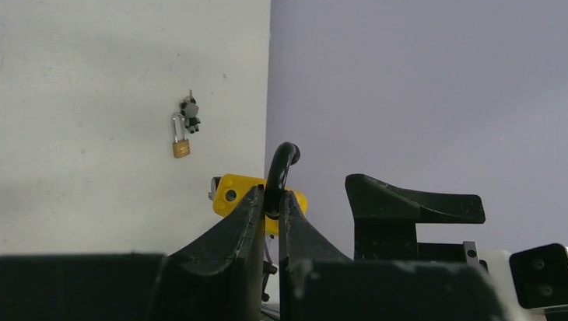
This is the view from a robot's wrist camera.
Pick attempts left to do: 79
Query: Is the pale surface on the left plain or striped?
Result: Mostly plain
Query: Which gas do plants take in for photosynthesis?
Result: Carbon dioxide
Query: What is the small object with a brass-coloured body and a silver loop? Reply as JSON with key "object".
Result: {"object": "padlock"}
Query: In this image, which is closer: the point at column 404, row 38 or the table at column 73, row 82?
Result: The table at column 73, row 82
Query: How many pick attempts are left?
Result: There are 79 pick attempts left.
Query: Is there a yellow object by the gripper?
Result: Yes, a yellow object is by the gripper.
